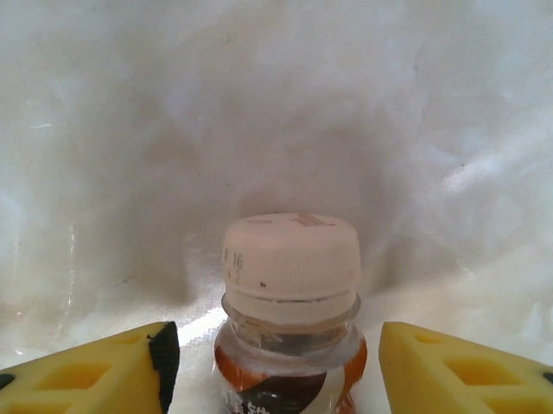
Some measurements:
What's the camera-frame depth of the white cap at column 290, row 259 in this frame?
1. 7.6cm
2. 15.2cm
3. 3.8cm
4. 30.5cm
1
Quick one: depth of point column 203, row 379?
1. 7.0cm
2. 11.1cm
2
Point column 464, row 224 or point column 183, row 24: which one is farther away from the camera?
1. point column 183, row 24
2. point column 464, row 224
2
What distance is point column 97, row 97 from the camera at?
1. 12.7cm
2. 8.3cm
2
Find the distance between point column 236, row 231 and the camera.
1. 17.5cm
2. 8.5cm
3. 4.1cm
2
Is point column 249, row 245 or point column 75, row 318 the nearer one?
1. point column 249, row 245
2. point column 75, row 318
1
